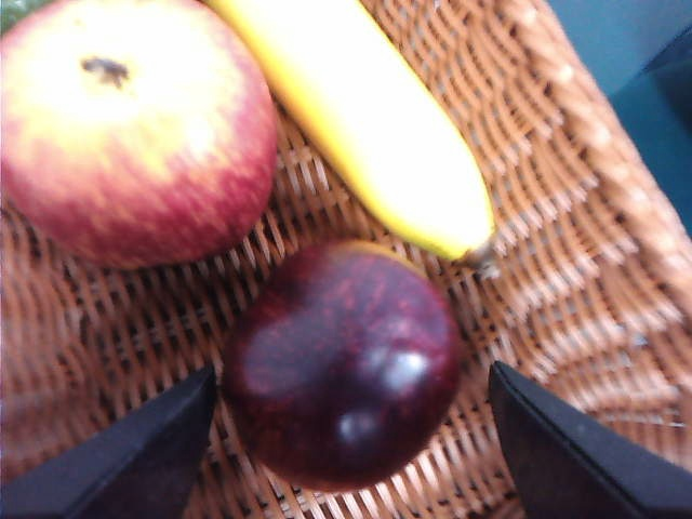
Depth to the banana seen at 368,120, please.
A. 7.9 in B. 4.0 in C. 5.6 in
C
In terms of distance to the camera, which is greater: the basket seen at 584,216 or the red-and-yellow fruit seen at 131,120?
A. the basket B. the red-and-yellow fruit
A
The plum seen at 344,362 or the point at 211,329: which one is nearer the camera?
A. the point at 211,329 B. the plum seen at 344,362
B
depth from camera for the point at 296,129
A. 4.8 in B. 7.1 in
B
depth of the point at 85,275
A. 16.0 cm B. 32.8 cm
A
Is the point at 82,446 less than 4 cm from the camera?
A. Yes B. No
B
